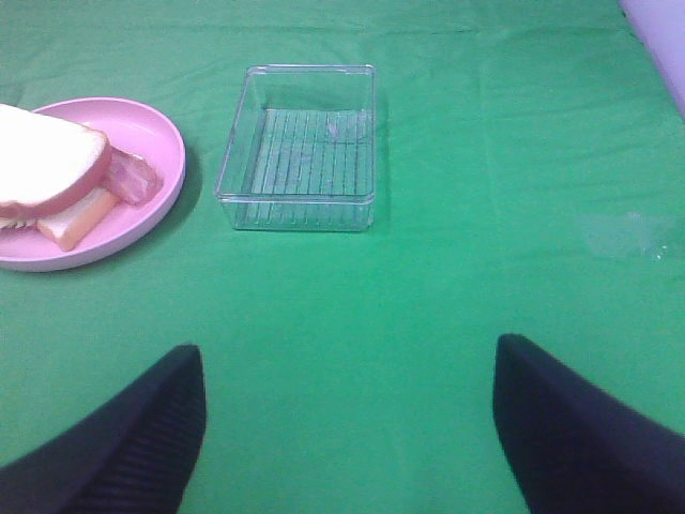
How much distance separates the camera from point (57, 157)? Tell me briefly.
The distance between the lens and point (57, 157) is 445 millimeters.
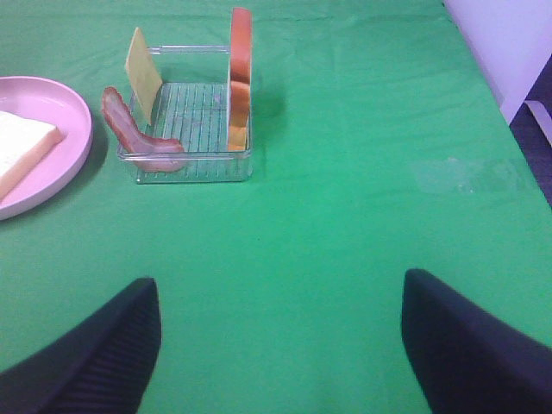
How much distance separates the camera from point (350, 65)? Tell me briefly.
The distance between the lens and point (350, 65) is 600 millimeters.
